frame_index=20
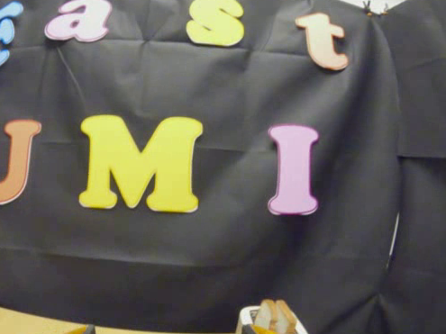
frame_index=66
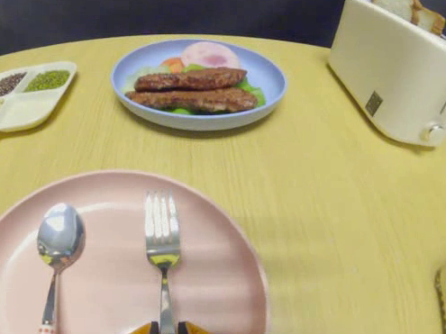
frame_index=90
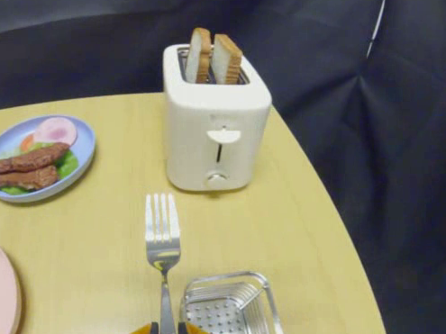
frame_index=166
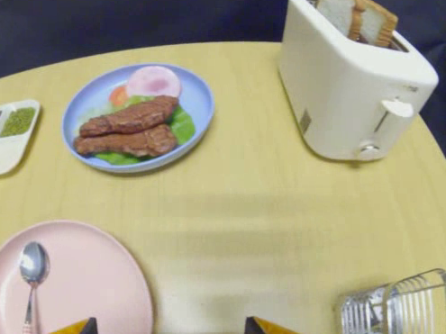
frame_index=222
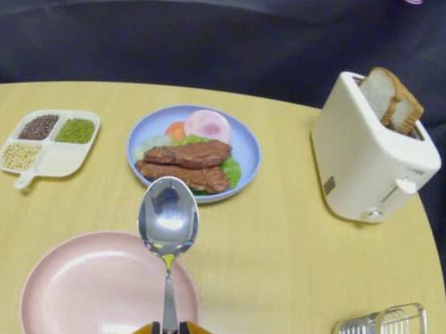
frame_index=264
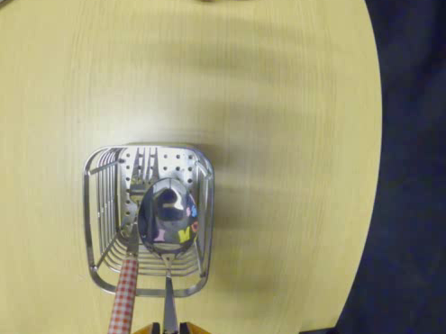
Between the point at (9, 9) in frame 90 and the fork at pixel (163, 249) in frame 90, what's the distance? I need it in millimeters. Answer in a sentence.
The actual distance between the point at (9, 9) in frame 90 and the fork at pixel (163, 249) in frame 90 is close to 704 mm.
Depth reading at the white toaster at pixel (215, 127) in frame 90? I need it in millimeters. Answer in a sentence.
The white toaster at pixel (215, 127) in frame 90 has a depth from the camera of 324 mm.
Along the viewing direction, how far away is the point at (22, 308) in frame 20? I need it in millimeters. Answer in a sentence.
Along the camera's viewing axis, the point at (22, 308) in frame 20 is 663 mm out.
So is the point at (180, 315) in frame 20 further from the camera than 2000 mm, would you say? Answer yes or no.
No
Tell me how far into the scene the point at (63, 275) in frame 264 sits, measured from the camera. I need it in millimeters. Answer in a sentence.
The camera depth at the point at (63, 275) in frame 264 is 248 mm.
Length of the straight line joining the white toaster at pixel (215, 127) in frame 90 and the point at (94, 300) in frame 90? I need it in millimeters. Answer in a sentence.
A straight line from the white toaster at pixel (215, 127) in frame 90 to the point at (94, 300) in frame 90 would be 261 mm long.
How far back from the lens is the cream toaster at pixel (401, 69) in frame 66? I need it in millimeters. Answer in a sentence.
The distance between the camera and the cream toaster at pixel (401, 69) in frame 66 comes out to 262 mm.
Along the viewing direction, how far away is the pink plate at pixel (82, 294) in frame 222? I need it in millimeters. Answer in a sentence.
Along the camera's viewing axis, the pink plate at pixel (82, 294) in frame 222 is 266 mm out.
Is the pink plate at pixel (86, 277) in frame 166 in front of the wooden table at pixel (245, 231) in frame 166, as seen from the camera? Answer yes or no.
Yes
